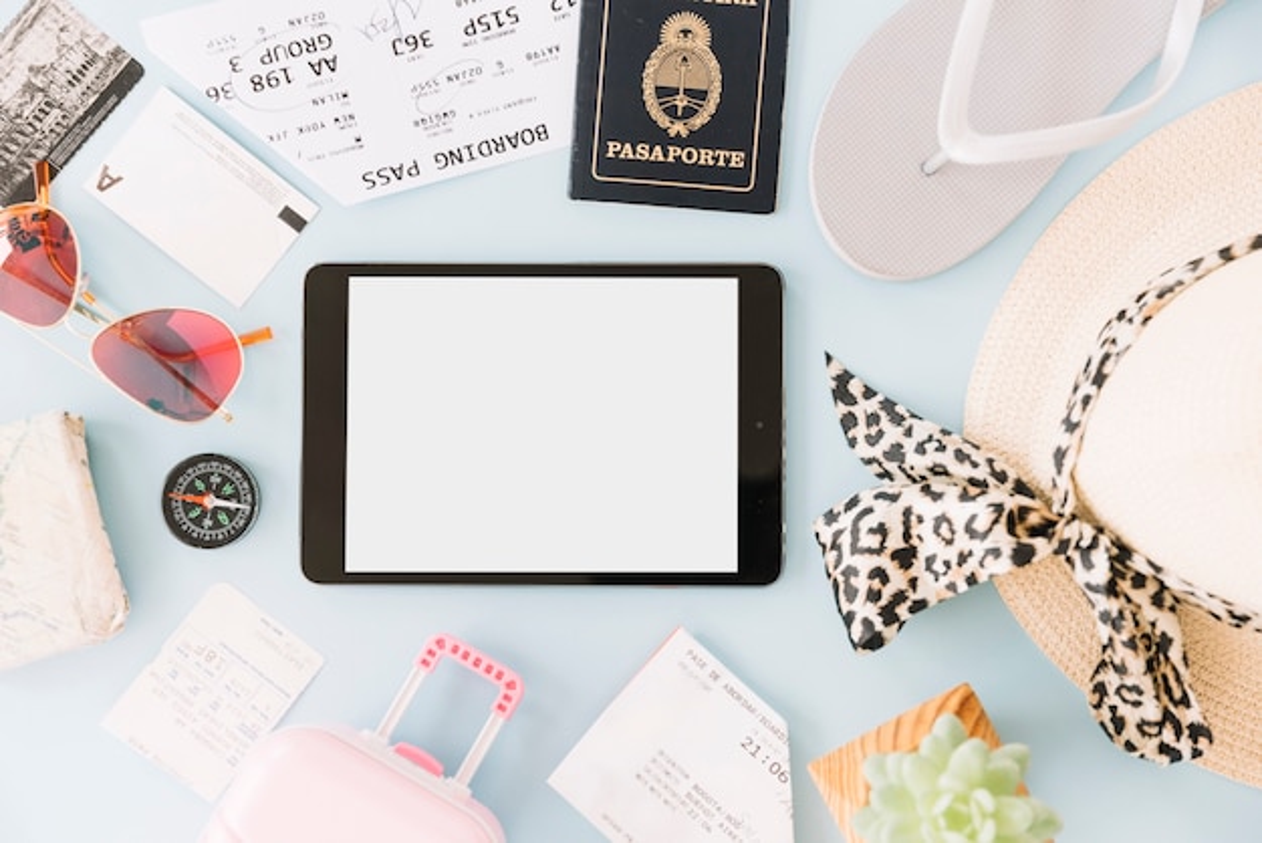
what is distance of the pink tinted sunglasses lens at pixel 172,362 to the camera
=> Approx. 628 millimeters
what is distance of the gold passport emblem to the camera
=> Approx. 633 millimeters
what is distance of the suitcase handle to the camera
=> Approx. 622 millimeters
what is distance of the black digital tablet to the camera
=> Approx. 636 millimeters
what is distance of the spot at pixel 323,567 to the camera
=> Approx. 635 millimeters
